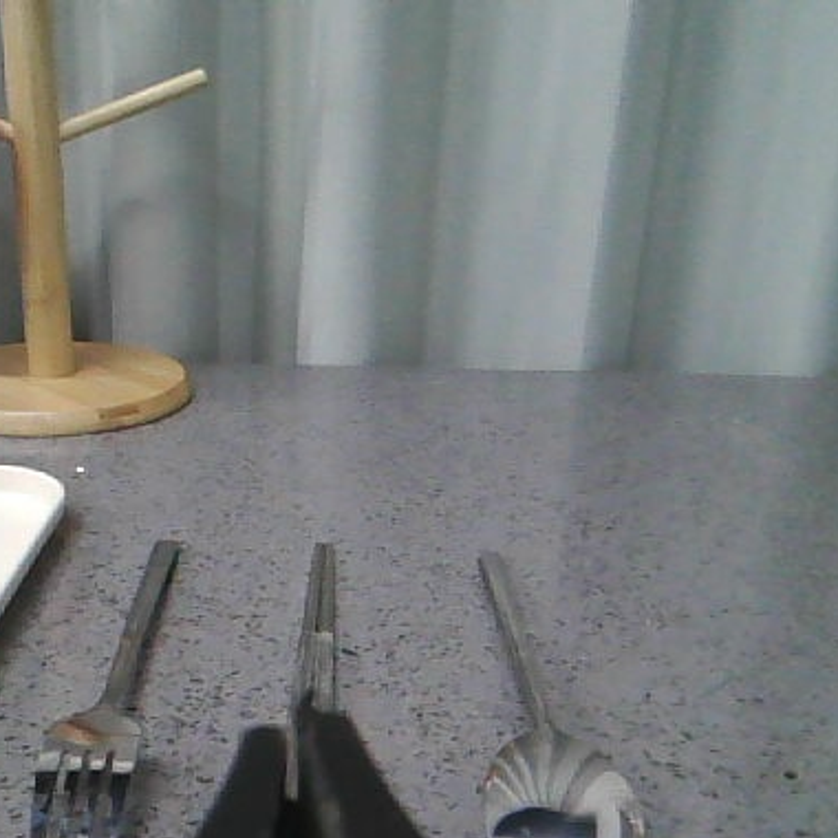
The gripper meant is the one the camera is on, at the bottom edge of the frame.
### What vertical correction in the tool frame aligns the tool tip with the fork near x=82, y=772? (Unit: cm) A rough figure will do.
It's 8 cm down.

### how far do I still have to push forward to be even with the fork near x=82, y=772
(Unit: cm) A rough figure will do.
The fork near x=82, y=772 is 12 cm ahead.

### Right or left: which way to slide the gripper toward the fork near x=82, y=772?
Should be left.

